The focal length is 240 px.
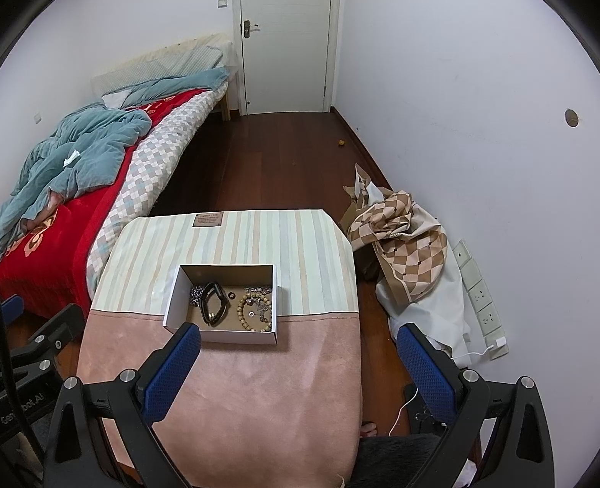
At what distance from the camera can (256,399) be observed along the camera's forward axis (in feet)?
1.035

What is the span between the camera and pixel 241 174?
4.750ft

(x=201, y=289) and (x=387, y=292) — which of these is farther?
(x=387, y=292)

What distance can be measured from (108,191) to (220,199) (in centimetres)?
74.0

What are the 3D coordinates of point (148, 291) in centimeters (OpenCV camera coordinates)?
(-32.3, 9.8, 42.4)

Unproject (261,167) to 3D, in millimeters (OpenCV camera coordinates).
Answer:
(-252, -506, 1501)

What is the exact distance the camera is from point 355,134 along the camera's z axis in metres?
1.734

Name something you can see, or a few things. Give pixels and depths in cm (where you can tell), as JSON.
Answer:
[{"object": "open white cardboard box", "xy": [239, 336], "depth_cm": 33.8}, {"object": "silver chain bracelet", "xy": [196, 294]}, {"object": "cloth-covered table", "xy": [262, 380], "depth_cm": 33.7}, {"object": "black bracelet", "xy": [214, 305]}, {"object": "small dark ring", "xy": [232, 295]}, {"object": "wall sockets", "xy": [480, 292], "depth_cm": 62.7}]

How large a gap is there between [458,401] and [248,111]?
2601 mm

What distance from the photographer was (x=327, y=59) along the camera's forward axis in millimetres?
1757

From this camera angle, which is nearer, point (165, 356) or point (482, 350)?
point (165, 356)

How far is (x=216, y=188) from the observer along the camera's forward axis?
1.355m

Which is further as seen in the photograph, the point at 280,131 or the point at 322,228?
the point at 280,131

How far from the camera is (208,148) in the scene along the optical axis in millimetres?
1685

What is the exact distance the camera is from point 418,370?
8.2cm

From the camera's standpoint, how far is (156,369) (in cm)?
6.8

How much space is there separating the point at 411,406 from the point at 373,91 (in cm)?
169.5

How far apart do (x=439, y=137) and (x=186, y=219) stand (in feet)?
3.148
